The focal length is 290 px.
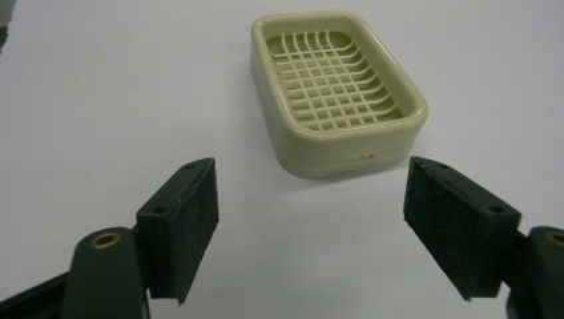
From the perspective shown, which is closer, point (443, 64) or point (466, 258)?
point (466, 258)

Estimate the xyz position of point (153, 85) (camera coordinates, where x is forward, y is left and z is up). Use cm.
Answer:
(20.5, 9.2, 5.3)

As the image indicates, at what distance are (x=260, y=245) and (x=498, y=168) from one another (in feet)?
0.506

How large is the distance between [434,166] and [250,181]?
3.86 inches

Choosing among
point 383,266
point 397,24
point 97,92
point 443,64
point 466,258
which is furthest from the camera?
point 397,24

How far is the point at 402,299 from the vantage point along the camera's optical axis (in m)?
0.130

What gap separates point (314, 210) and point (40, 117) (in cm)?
18.1

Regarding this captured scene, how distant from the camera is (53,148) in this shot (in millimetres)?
168

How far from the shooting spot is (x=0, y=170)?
158 millimetres

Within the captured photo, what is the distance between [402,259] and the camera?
0.141 metres

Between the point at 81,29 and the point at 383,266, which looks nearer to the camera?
the point at 383,266

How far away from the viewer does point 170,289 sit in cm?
6.9

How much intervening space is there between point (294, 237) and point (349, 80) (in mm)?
113

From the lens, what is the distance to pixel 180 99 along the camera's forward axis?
19.9 cm

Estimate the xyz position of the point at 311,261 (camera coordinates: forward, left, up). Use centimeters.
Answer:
(13.8, -1.4, -4.9)

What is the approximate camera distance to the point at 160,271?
0.224ft

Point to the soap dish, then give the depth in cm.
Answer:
(337,93), 19.3 cm

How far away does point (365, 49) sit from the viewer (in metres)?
0.202
